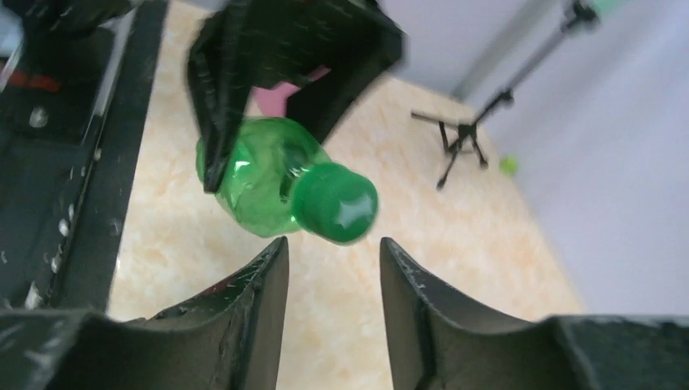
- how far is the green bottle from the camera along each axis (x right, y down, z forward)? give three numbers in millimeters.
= (-25, -3, 155)
